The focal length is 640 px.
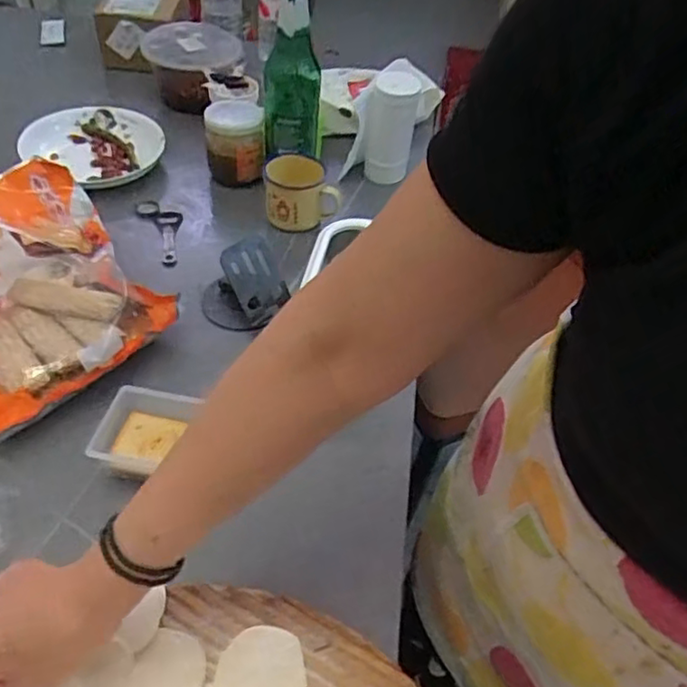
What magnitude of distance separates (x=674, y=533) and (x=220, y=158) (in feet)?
2.18

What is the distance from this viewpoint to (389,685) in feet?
1.45

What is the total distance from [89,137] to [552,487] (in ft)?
2.52

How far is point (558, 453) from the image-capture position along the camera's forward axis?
38.1 centimetres

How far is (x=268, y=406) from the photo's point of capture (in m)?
0.35

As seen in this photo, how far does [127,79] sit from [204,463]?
89.5cm

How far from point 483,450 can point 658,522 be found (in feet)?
0.59

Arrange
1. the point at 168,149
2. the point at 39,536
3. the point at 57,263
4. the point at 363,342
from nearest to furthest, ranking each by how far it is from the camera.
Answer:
the point at 363,342, the point at 39,536, the point at 57,263, the point at 168,149

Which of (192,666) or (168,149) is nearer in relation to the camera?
(192,666)

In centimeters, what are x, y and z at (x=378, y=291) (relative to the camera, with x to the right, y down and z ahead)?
(1.8, -2.7, 33.9)

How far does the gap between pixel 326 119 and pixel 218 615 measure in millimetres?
697

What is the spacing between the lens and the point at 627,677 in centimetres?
38.8

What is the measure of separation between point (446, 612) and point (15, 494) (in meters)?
0.41

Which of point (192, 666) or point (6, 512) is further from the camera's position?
point (6, 512)

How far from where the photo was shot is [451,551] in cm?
58.2

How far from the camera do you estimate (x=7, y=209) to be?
0.65 m

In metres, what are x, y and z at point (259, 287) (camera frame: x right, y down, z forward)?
(-0.086, -0.058, 0.664)

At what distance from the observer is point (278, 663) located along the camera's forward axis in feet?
1.45

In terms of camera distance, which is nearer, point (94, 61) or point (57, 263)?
point (57, 263)

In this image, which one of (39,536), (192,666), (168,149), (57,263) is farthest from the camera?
(168,149)

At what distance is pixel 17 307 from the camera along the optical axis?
0.62 meters

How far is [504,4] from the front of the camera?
1.94 m

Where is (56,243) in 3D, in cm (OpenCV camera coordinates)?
(-28.6, -10.0, 64.2)
